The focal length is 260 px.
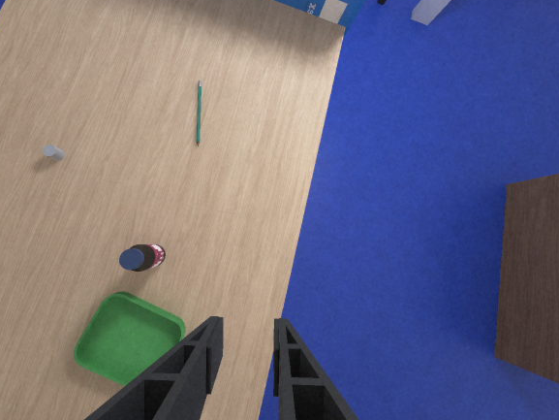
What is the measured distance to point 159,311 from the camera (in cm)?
46.7

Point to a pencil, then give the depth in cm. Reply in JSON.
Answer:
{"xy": [199, 113], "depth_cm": 54.2}

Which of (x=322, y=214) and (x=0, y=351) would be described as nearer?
(x=0, y=351)

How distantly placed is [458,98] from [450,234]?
0.784 m

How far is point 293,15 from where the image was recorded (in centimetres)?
62.8

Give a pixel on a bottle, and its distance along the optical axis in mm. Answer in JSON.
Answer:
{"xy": [141, 257], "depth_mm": 376}

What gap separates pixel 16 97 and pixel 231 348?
2.079 ft

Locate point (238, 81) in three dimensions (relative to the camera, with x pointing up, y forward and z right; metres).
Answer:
(0.286, 0.577, -0.092)

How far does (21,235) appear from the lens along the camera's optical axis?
0.454 meters

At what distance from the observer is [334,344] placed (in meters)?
1.203

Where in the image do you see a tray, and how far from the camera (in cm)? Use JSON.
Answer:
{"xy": [127, 338], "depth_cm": 46.7}

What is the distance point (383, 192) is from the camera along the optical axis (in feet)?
4.437

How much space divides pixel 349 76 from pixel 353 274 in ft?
3.360

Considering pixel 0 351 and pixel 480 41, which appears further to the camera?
pixel 480 41

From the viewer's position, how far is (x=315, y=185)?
1.282 metres

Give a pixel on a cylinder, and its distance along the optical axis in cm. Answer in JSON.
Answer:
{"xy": [53, 152], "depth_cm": 45.7}

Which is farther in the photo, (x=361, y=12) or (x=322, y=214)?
(x=361, y=12)

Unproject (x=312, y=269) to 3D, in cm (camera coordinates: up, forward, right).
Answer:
(-27.1, 122.6, 15.0)

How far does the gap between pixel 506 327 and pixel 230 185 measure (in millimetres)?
1564

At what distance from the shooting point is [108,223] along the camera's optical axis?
0.486 m

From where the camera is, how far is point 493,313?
54.76 inches
